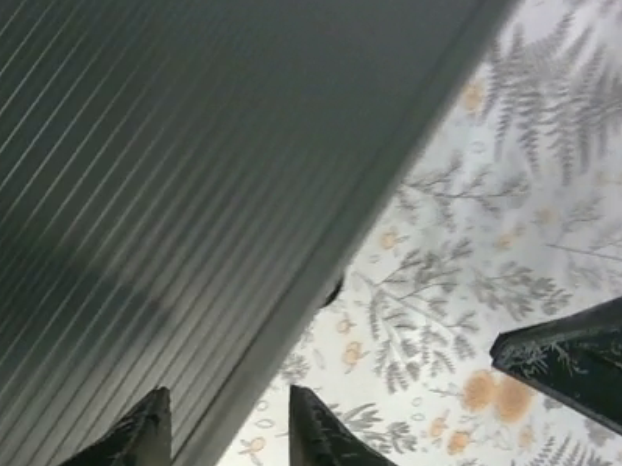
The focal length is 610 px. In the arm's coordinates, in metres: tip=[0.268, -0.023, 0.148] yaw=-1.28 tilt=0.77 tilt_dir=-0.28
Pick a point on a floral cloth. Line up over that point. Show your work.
Floral cloth: at (563, 189)
Spot straight below the gripper: (165, 359)
Gap right in the picture ≈ 0.325 m
Gap up in the picture ≈ 0.044 m
Picture right, in the arm's axes = (cos(yaw), sin(yaw)) = (cos(-1.28), sin(-1.28)) = (0.287, -0.958)
Picture up, in the arm's axes = (-sin(yaw), cos(yaw)) = (0.958, 0.287)
Move = gap right × picture right + gap up × picture up = 0.325 × (0.287, -0.958) + 0.044 × (0.958, 0.287) = (0.135, -0.299) m
Goal = tip + move = (0.268, -0.023) + (0.135, -0.299) = (0.403, -0.322) m
Distance to move = √(0.135² + (-0.299)²) = 0.328 m
Lined up before the move (within 0.02 m)? 0.328 ≥ 0.02, so no
